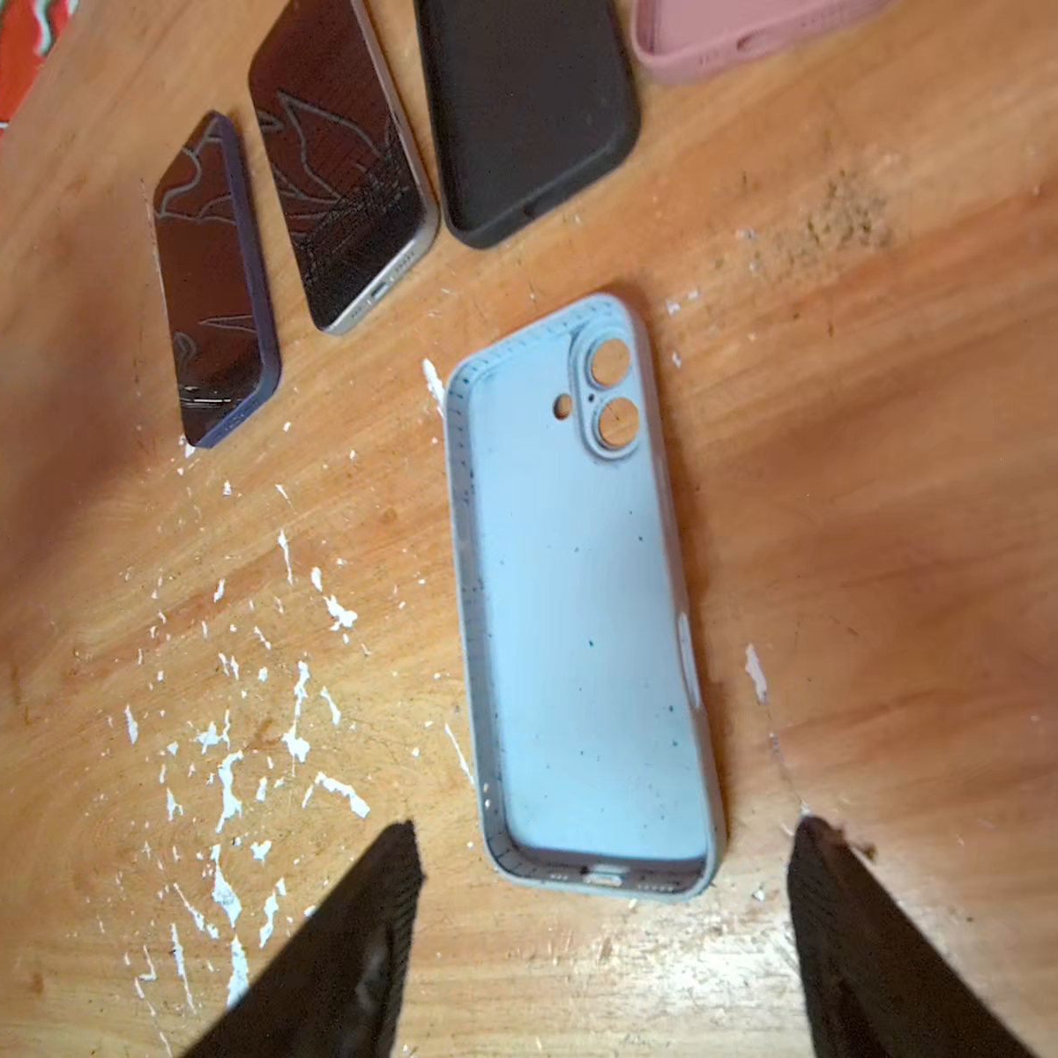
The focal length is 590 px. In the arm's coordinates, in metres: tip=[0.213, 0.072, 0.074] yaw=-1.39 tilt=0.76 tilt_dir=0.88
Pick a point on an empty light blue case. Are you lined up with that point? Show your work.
Empty light blue case: at (583, 597)
Going straight down, the gripper lands at: (735, 745)
Offset right in the picture ~ -0.045 m
Offset up in the picture ~ 0.035 m
Picture right, in the arm's axes = (cos(yaw), sin(yaw)) = (cos(-1.39), sin(-1.39)) = (0.180, -0.984)
Picture up, in the arm's axes = (-sin(yaw), cos(yaw)) = (0.984, 0.180)
Move = offset right * picture right + offset up * picture up = -0.045 * (0.180, -0.984) + 0.035 * (0.984, 0.180) = (0.026, 0.051) m
Goal = tip + move = (0.213, 0.072) + (0.026, 0.051) = (0.239, 0.123) m
Distance to move = sqrt(0.026**2 + 0.051**2) = 0.057 m
Lined up (within 0.02 m)? 0.057 >= 0.02, so no
